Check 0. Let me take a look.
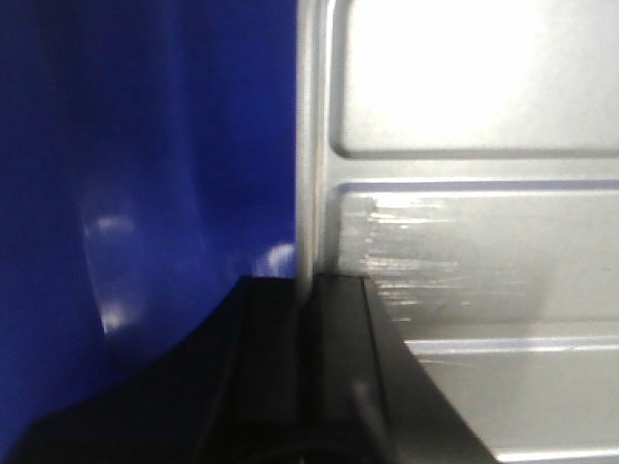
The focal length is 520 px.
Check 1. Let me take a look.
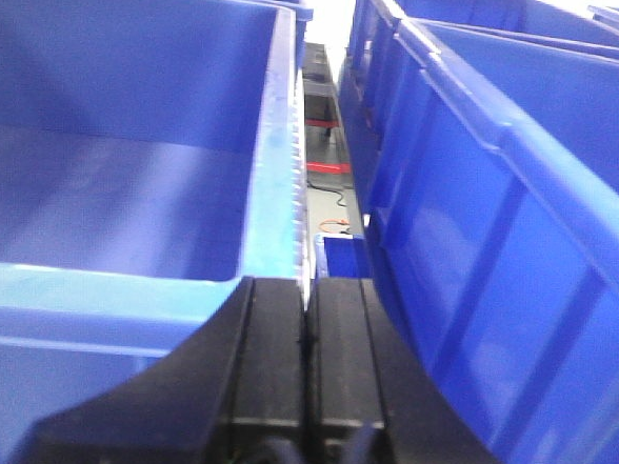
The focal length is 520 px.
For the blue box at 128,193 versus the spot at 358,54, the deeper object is the spot at 358,54.
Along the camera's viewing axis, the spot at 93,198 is 18 inches out.
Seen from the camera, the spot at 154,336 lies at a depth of 6 inches.
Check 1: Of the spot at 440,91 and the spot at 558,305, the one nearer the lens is the spot at 558,305.
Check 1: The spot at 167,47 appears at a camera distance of 20 inches.
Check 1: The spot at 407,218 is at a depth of 16 inches.
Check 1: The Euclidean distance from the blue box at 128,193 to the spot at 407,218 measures 10 inches.
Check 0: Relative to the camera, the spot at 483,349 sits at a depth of 5 inches.
